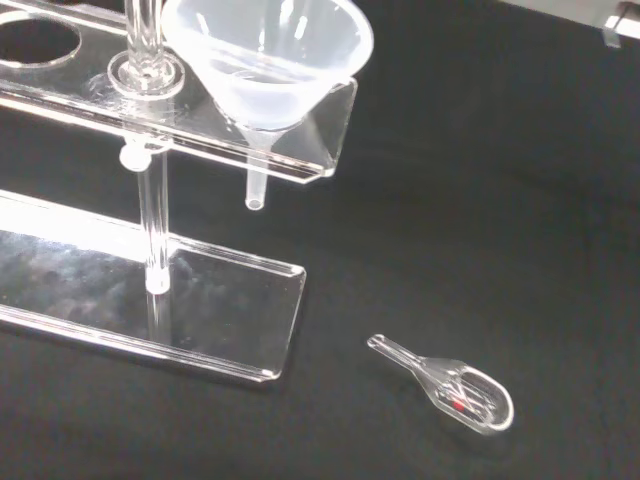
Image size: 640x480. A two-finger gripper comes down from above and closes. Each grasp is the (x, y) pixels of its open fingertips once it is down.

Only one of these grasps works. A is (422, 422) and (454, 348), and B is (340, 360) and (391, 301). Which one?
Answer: A

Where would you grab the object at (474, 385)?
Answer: [[425, 412], [447, 356]]

